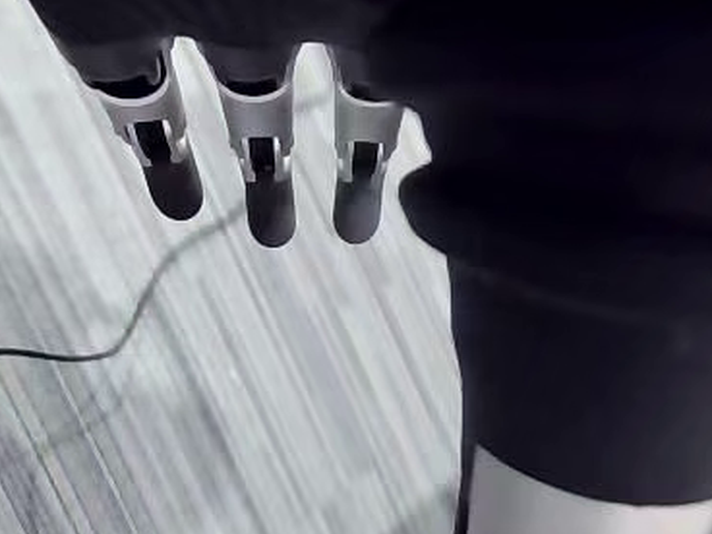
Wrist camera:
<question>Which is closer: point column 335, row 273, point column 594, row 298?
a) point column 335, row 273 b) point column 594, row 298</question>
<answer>b</answer>
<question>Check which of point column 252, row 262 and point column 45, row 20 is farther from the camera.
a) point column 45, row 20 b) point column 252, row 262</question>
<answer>b</answer>
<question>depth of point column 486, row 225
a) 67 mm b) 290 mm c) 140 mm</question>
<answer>a</answer>
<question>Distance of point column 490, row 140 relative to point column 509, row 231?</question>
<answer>10 mm</answer>
